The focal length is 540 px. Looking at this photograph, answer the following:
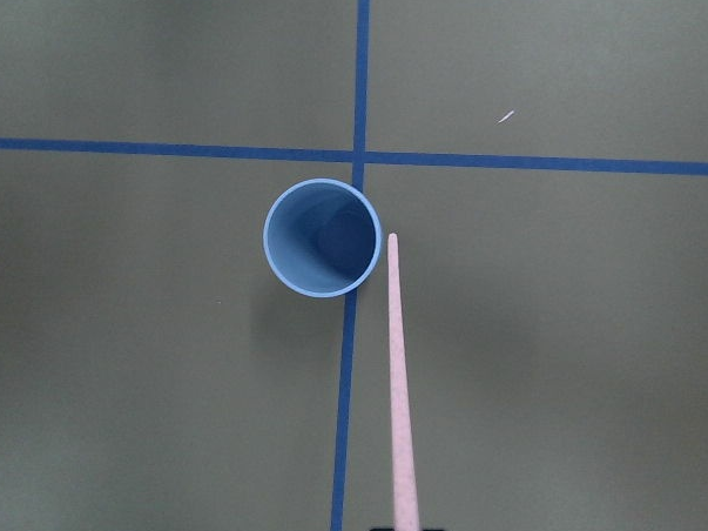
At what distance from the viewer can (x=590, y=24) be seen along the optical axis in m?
0.427

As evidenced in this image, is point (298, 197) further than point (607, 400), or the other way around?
point (607, 400)

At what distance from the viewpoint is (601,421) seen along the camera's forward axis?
0.439 meters

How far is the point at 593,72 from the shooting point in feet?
1.404

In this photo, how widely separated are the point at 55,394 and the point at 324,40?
404 mm

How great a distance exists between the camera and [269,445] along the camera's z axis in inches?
18.97

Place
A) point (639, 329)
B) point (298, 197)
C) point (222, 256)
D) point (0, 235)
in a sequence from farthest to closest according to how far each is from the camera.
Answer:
point (0, 235)
point (222, 256)
point (639, 329)
point (298, 197)

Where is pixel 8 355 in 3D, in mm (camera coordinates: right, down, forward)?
(-325, 85, 516)

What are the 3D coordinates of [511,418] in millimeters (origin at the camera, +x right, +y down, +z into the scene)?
(131, 128, 450)

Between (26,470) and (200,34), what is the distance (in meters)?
0.435

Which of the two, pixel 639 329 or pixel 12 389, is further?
pixel 12 389

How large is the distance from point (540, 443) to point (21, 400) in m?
0.473

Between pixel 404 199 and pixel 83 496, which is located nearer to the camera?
pixel 404 199

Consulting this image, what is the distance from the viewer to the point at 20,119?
19.80 inches

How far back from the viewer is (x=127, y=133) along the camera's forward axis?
0.488 metres

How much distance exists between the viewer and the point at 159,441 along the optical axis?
49.7 cm

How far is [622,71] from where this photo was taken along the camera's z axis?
42.4cm

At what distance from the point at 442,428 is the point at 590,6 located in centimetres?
36.2

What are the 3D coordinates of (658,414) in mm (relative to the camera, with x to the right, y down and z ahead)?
(245, 120, 432)

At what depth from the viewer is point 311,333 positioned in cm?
47.2

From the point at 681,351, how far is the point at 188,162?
1.444 feet

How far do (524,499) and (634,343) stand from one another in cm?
15.8

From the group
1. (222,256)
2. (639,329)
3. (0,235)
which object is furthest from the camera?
(0,235)
